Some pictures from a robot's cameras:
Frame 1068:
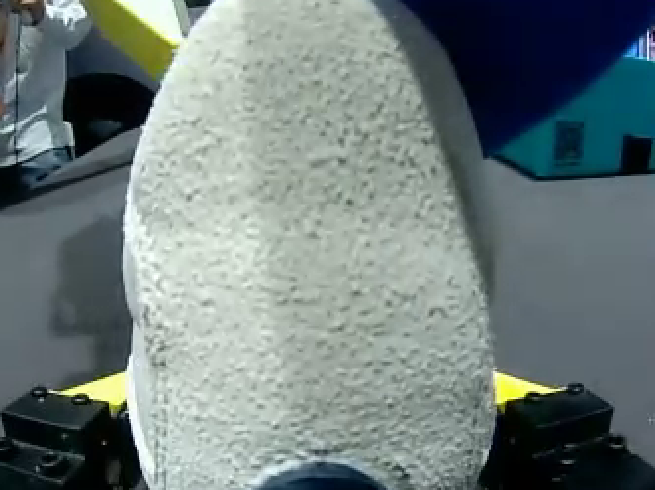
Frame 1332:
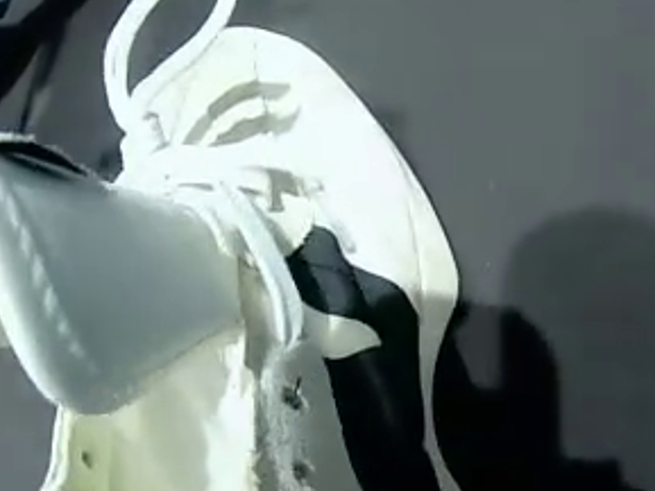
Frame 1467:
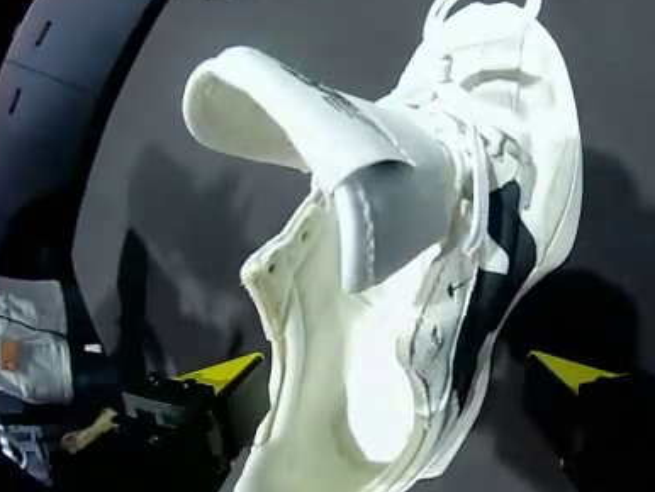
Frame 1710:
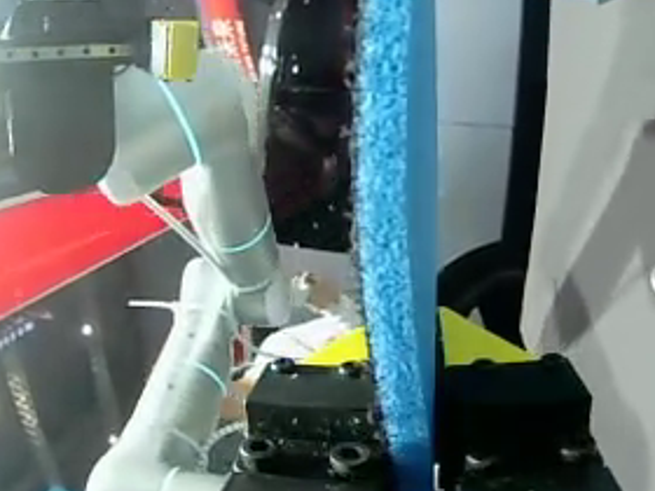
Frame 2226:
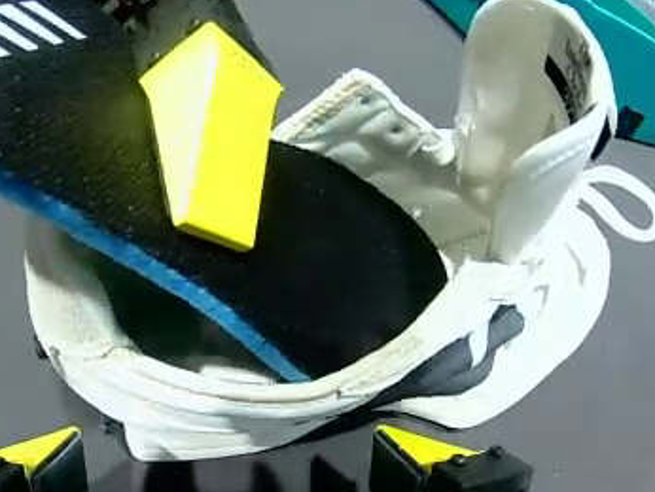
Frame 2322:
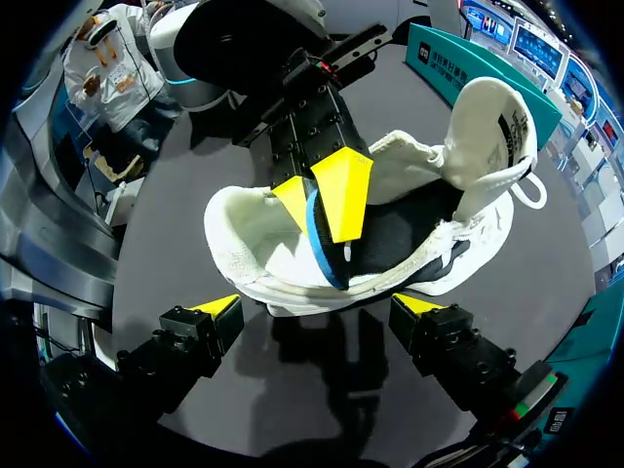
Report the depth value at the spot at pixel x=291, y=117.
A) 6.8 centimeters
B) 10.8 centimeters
B
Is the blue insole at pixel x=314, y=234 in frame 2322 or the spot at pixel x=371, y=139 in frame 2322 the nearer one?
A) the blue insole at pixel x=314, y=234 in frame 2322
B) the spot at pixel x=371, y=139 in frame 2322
A
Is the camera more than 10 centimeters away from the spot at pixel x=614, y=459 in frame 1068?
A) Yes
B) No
B
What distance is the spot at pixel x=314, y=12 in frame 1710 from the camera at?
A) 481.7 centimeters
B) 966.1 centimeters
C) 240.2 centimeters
C
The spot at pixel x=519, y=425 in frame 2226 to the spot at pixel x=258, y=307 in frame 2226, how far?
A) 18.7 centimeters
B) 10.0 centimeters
A
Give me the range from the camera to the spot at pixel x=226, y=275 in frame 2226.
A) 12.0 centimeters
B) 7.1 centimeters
B
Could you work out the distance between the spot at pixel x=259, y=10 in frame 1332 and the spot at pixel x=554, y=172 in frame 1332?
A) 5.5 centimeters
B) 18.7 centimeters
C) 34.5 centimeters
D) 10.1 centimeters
B
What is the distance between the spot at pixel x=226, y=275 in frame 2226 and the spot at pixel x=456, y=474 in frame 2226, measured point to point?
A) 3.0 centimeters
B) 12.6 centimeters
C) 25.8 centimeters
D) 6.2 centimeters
D
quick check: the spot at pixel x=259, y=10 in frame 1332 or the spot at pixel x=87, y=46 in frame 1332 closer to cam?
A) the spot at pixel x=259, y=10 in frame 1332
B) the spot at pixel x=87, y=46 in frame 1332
A
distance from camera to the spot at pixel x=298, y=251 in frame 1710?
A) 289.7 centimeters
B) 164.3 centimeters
A
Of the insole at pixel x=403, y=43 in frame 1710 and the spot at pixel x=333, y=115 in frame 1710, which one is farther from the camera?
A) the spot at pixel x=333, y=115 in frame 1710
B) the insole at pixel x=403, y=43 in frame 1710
A
